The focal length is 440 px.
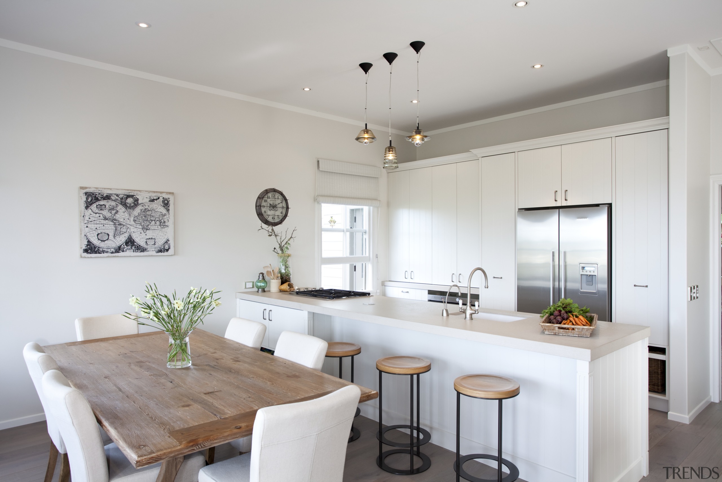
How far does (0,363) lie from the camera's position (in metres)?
3.20

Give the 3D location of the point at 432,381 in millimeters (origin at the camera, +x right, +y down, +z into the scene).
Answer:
(486, 955, 3016)

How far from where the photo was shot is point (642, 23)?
295 cm

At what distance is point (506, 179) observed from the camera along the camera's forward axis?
15.0 ft

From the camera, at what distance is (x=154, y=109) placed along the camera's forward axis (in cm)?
392

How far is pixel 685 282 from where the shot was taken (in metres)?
3.41

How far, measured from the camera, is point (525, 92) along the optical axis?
14.3 feet

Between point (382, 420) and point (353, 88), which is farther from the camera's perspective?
point (353, 88)

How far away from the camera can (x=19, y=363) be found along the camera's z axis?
3.28 m

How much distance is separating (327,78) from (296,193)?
4.62 ft

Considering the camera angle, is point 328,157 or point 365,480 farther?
point 328,157

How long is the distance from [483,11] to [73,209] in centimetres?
333

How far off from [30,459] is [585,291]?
436 cm

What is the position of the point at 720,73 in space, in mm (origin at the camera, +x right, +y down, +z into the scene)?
(3092, -1437, 3816)

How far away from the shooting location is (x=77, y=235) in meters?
3.51

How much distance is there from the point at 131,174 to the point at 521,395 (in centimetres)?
345

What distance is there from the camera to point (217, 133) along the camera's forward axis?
4.29 meters

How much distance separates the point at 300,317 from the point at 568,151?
288 cm

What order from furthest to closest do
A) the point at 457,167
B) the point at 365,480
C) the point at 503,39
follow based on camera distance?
the point at 457,167 → the point at 503,39 → the point at 365,480

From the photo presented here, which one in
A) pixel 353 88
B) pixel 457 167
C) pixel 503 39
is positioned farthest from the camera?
pixel 457 167

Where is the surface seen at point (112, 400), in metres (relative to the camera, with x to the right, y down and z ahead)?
(-0.99, 0.63, 1.76)

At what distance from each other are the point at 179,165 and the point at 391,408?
280 cm

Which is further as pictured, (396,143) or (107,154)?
(396,143)
